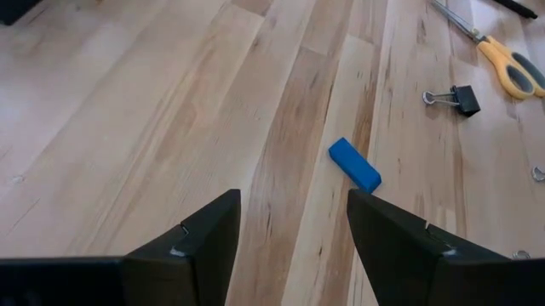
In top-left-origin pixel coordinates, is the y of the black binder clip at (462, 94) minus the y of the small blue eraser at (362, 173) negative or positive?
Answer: negative
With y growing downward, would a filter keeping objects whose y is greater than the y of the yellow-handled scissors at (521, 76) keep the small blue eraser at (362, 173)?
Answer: yes
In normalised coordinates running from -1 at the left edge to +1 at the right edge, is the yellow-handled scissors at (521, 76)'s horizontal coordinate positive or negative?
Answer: positive
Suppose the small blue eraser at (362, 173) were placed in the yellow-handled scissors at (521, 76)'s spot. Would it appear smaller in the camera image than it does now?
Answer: yes
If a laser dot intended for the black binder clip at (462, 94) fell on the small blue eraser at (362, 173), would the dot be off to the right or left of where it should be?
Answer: left
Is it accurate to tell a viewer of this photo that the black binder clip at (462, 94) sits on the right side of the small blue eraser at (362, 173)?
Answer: yes
